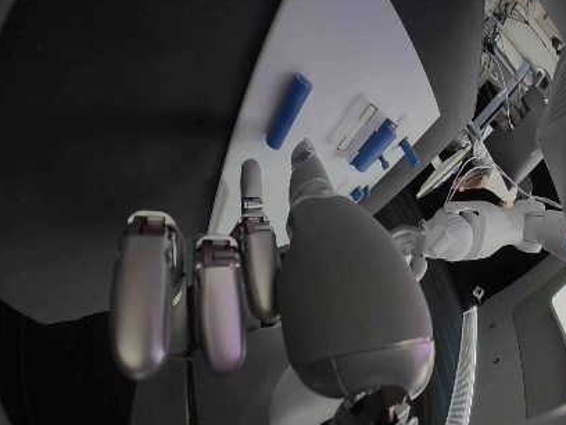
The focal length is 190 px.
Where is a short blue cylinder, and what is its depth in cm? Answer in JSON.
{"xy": [298, 90], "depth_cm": 11.7}
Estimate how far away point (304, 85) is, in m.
0.115
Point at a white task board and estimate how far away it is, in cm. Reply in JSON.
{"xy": [335, 25], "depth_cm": 10.1}
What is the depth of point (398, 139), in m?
0.276
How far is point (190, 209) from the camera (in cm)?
18.6
